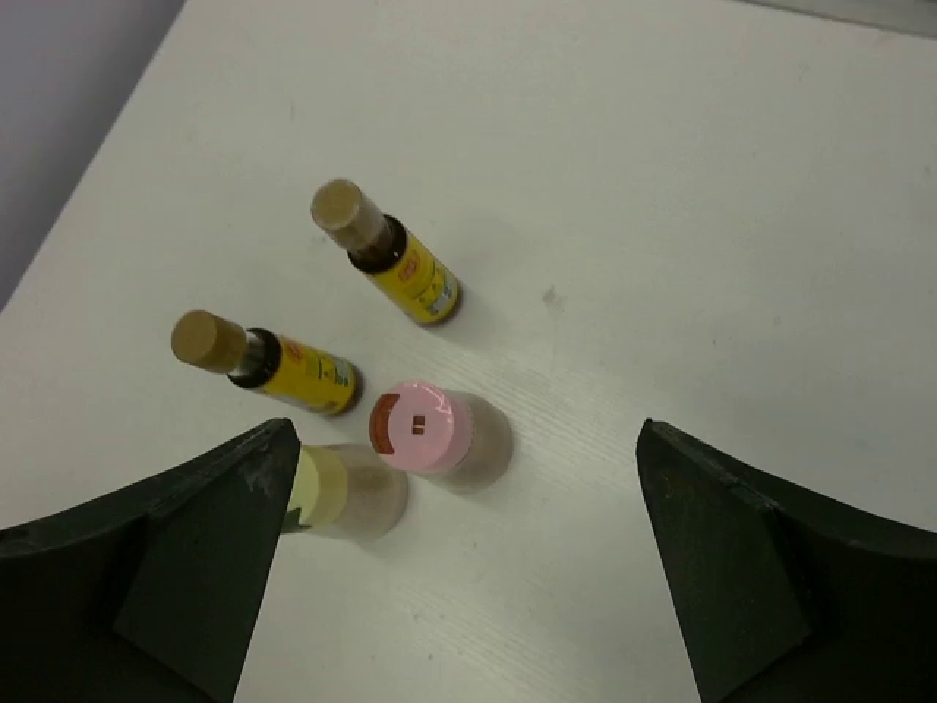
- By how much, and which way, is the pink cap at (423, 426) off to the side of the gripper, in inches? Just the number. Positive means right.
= -0.8
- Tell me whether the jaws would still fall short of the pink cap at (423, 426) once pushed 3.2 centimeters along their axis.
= Yes
